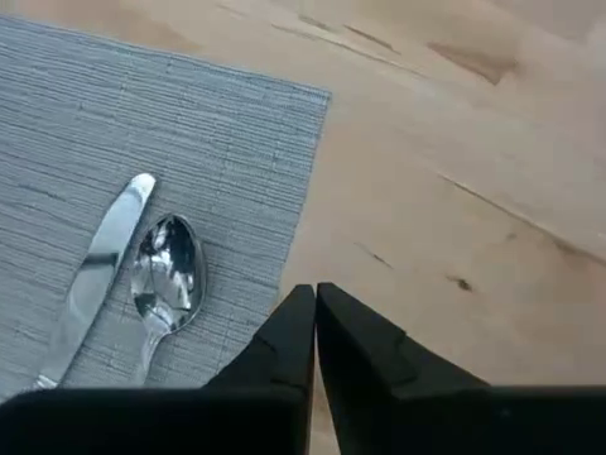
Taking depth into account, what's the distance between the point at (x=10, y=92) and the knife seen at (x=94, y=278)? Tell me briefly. roughly 11.8 cm
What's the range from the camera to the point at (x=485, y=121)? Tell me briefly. Depth: 20.5 cm.
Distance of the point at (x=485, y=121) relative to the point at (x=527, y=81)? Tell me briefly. ~2.8 cm
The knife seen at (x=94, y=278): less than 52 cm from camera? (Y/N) Y.
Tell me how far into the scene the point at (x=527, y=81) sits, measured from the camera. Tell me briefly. Approximately 20.5 cm.
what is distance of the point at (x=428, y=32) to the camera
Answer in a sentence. The camera is 21.0 cm from the point at (x=428, y=32).
